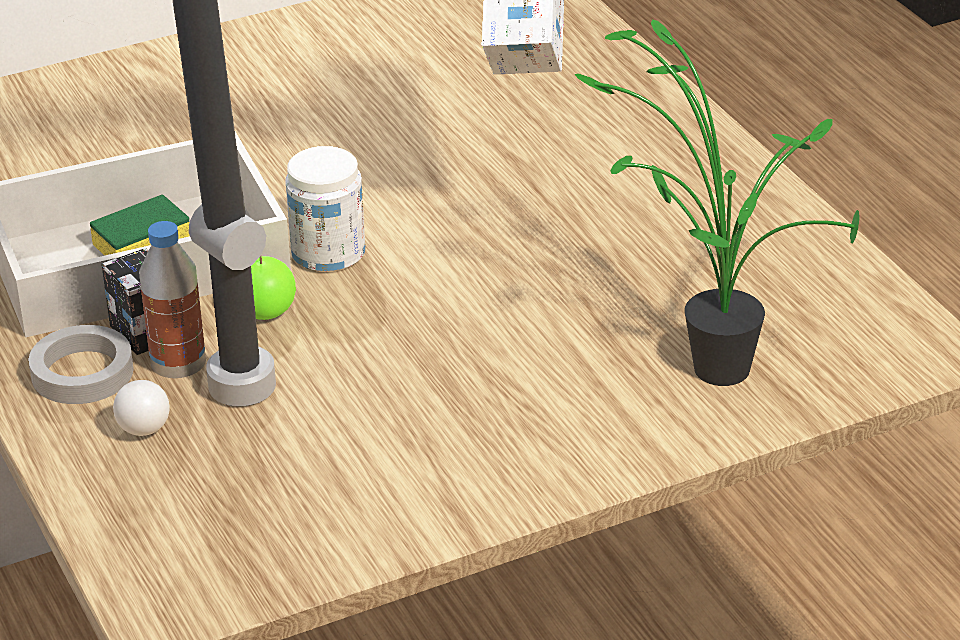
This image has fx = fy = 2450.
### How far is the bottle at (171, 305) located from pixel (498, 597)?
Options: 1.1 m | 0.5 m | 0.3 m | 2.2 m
1.1 m

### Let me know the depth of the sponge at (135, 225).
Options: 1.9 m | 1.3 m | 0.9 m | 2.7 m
2.7 m

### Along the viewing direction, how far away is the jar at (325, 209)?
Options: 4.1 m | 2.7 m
2.7 m

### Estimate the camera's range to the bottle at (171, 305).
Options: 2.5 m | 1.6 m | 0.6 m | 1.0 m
2.5 m

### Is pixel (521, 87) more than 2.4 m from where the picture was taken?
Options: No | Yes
Yes

